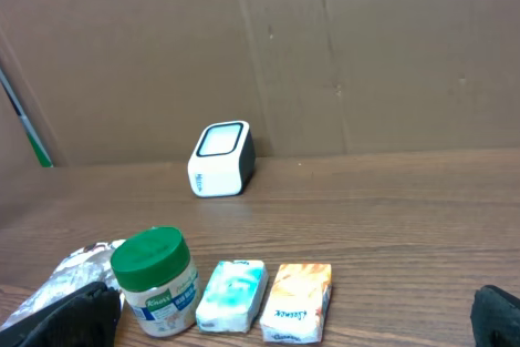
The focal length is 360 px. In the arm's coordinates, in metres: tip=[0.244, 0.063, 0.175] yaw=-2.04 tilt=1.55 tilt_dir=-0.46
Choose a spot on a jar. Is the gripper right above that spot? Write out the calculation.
Jar: at (154, 267)
Going straight down, the gripper lands: below the picture
Gap right in the picture ~ -0.150 m
Gap up in the picture ~ 0.168 m
Picture right, in the arm's axes = (cos(yaw), sin(yaw)) = (cos(-2.04), sin(-2.04)) = (-0.452, -0.892)
Picture up, in the arm's axes = (-sin(yaw), cos(yaw)) = (0.892, -0.452)
Move = gap right * picture right + gap up * picture up = -0.150 * (-0.452, -0.892) + 0.168 * (0.892, -0.452) = (0.218, 0.058) m
Goal = tip + move = (0.244, 0.063) + (0.218, 0.058) = (0.462, 0.121) m
Length of the move = sqrt(0.218**2 + 0.058**2) = 0.226 m
Lined up (within 0.02 m)? 0.226 >= 0.02, so no
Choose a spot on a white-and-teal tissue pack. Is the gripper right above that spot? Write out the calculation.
White-and-teal tissue pack: at (228, 309)
Going straight down, the gripper lands: below the picture
Gap right in the picture ~ -0.099 m
Gap up in the picture ~ 0.166 m
Picture right, in the arm's axes = (cos(yaw), sin(yaw)) = (cos(-2.04), sin(-2.04)) = (-0.452, -0.892)
Picture up, in the arm's axes = (-sin(yaw), cos(yaw)) = (0.892, -0.452)
Move = gap right * picture right + gap up * picture up = -0.099 * (-0.452, -0.892) + 0.166 * (0.892, -0.452) = (0.193, 0.013) m
Goal = tip + move = (0.244, 0.063) + (0.193, 0.013) = (0.437, 0.076) m
Length of the move = sqrt(0.193**2 + 0.013**2) = 0.193 m
Lined up (within 0.02 m)? 0.193 >= 0.02, so no
